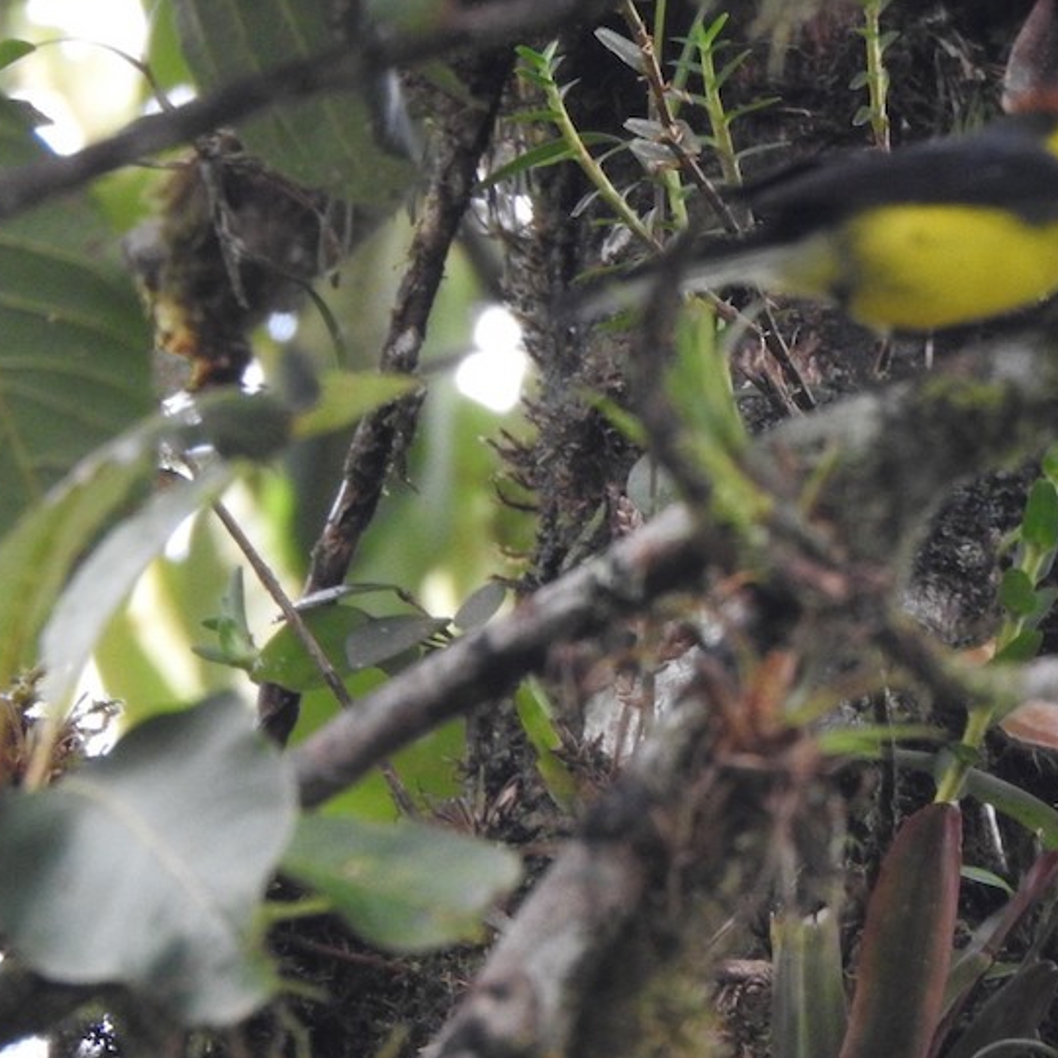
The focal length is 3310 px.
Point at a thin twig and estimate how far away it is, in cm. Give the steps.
Pixel: (396, 359)
Opposite edges: (277, 739), (502, 77)
Size in the image = √((502 - 277)² + (739 - 77)²) = 699 px
Actual size ≈ 18.5 cm
Depth = focal length × actual size / size in the image = 3310 × 18.5 / 699 = 87.6 cm
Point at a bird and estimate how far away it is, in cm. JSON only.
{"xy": [912, 228], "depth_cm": 76.6}
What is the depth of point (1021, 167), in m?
0.769
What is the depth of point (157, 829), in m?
0.574
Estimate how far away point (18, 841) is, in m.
0.583
